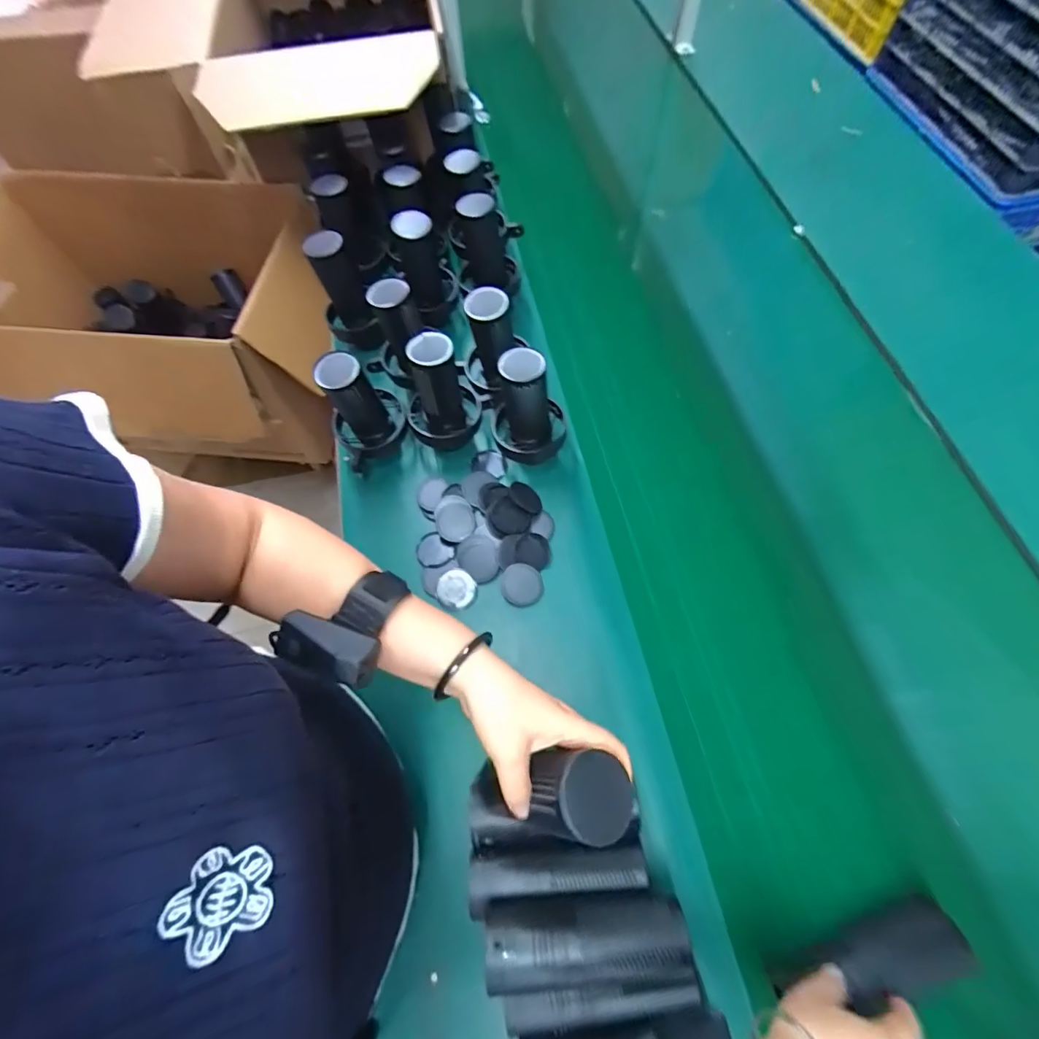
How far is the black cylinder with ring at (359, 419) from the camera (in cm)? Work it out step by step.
Endpoints: (333, 350), (386, 455)
Actual span ≈ 15.3 cm
Span in the image = √((386 - 333)² + (455 - 350)²) = 118 px
Focal length ≈ 470 px
Depth = focal length × actual span / span in the image = 470 × 15.3 / 118 = 60.9 cm
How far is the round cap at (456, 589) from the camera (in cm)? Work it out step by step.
Endpoints: (456, 567), (456, 610)
Actual span ≈ 5.4 cm
Span in the image = 610 - 567 = 43 px
Depth = focal length × actual span / span in the image = 470 × 5.4 / 43 = 59.0 cm
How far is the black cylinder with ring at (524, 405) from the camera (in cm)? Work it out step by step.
Endpoints: (506, 351), (543, 462)
Actual span ≈ 14.8 cm
Span in the image = √((543 - 506)² + (462 - 351)²) = 117 px
Depth = focal length × actual span / span in the image = 470 × 14.8 / 117 = 59.5 cm
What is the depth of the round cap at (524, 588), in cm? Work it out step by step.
Endpoints: (521, 563), (521, 608)
Actual span ≈ 5.6 cm
Span in the image = 608 - 563 = 45 px
Depth = focal length × actual span / span in the image = 470 × 5.6 / 45 = 58.5 cm
